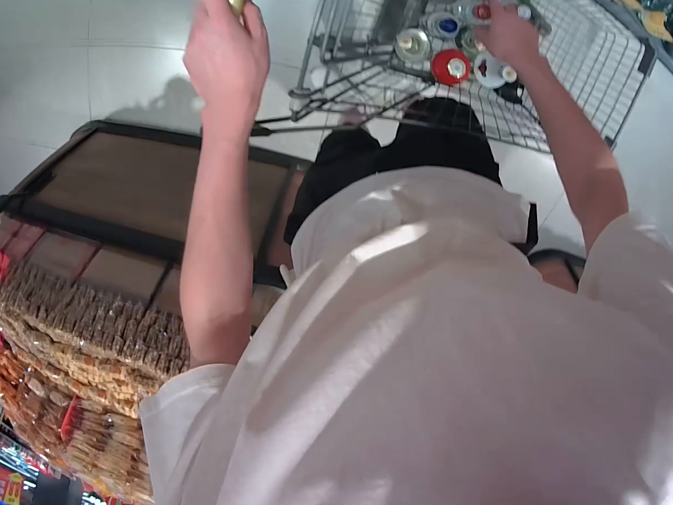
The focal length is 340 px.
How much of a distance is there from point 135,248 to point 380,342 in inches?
37.13

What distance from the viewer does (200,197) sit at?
1.100 ft

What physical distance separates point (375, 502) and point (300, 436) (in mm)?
76

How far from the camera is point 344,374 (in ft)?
0.783

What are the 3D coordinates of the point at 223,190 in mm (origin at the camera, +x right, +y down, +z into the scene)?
(-116, -63, 333)

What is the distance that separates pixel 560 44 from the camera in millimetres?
652

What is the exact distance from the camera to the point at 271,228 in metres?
1.047

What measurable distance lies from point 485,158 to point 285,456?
0.537 meters

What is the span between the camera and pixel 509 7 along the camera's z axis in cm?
41.7

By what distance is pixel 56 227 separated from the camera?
0.873m

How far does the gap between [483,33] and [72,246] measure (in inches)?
46.81

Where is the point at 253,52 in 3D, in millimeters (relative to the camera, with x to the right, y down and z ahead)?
(-90, -209, 308)

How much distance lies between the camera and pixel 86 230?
90.1 centimetres

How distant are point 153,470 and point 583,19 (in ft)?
4.032

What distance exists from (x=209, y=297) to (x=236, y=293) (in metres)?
0.033

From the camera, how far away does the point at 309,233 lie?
508mm

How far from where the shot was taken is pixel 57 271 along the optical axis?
29.05 inches

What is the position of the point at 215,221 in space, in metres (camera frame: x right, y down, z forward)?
(-0.123, -0.031, 0.332)

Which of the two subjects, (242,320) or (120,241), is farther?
(120,241)
